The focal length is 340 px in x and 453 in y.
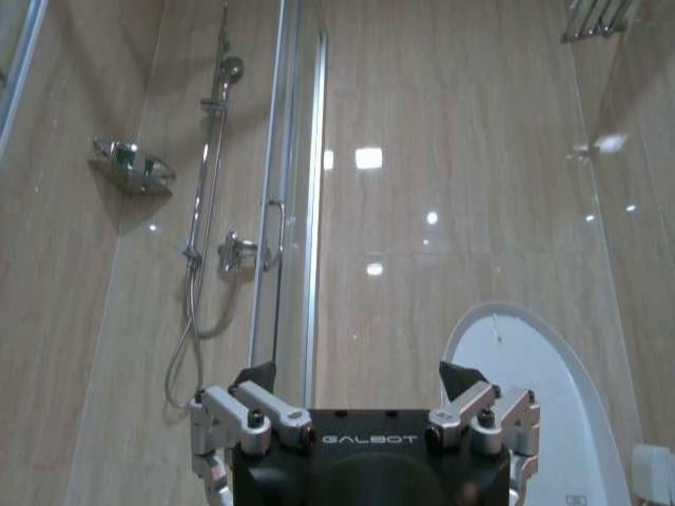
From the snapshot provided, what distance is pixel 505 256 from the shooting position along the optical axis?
4.233ft

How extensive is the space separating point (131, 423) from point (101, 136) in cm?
85.3

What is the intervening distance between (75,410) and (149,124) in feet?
3.103

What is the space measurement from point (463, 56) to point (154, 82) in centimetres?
144.9

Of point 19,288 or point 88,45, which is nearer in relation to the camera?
point 19,288

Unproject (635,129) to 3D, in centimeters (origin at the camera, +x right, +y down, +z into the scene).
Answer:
(97.1, -31.4, 112.1)

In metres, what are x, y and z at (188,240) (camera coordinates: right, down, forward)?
(-0.631, -0.050, 1.417)

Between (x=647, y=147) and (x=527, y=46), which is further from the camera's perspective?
(x=527, y=46)

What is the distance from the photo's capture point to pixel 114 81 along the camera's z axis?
1.436 meters

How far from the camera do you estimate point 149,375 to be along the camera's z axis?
1277 millimetres

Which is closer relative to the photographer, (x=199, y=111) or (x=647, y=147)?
(x=647, y=147)

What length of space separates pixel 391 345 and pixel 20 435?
3.923 feet

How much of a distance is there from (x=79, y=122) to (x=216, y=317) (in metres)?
0.740

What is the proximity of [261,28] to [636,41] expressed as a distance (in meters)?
1.495

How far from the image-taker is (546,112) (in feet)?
4.676

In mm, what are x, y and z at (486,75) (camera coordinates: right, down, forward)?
(640, -596, 1495)

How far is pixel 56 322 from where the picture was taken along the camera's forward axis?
1.168 m

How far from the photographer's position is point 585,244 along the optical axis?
50.12 inches

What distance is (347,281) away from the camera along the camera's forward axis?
131.6cm

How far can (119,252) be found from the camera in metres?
1.426

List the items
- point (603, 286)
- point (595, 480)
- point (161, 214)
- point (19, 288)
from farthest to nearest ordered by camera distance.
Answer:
point (161, 214)
point (603, 286)
point (19, 288)
point (595, 480)

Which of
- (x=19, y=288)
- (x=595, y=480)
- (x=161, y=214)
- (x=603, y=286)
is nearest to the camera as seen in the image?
(x=595, y=480)

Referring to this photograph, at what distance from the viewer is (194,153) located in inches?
59.84
